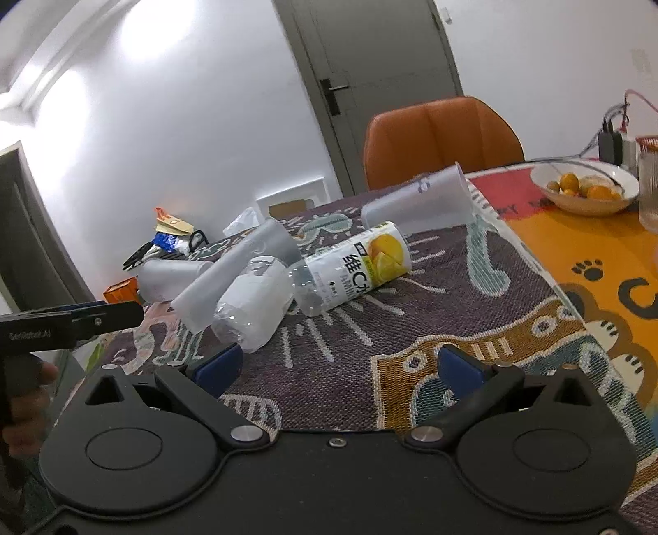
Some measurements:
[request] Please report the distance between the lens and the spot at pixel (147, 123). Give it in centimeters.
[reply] 157.2cm, roughly.
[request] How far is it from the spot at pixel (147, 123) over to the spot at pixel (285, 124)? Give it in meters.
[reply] The distance is about 0.964m.
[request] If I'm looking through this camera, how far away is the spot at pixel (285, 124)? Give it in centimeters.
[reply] Maybe 162.7cm.
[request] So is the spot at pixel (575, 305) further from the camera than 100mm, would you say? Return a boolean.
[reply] true
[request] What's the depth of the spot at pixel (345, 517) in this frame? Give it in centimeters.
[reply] I'd say 3.6cm.
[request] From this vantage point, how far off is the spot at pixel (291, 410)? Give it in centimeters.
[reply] The depth is 23.4cm.
